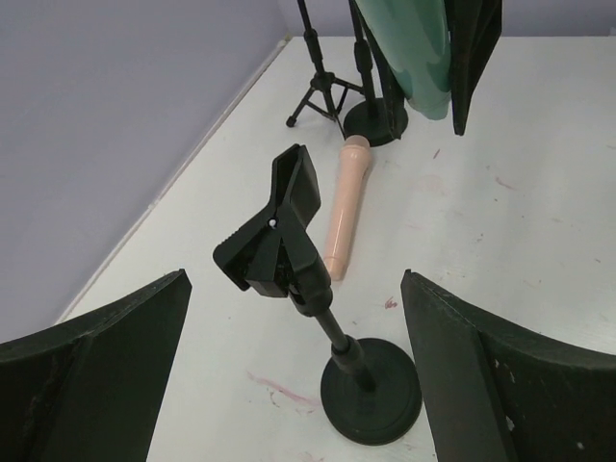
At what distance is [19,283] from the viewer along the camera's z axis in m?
0.55

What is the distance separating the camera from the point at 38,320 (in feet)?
1.92

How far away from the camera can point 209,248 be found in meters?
0.60

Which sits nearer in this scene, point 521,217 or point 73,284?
point 521,217

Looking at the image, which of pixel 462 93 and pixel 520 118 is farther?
pixel 520 118

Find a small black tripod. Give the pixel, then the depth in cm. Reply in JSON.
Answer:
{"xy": [322, 91], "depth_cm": 61.6}

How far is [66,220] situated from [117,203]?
89 mm

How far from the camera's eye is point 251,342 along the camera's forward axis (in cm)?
48.5

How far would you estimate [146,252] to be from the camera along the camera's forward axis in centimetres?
63.2

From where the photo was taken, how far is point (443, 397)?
106 millimetres

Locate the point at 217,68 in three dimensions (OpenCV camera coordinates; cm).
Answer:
(-19.4, -34.5, 77.6)

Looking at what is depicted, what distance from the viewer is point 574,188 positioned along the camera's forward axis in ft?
1.57

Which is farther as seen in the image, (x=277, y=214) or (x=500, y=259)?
(x=500, y=259)

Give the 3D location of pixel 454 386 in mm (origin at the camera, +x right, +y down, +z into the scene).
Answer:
(38, 39, 97)

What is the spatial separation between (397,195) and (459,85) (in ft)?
1.14

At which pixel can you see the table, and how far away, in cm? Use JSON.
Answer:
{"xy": [280, 390], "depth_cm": 44.0}

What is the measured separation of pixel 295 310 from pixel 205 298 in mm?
141

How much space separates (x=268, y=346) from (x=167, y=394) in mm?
142

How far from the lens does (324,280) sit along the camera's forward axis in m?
0.17
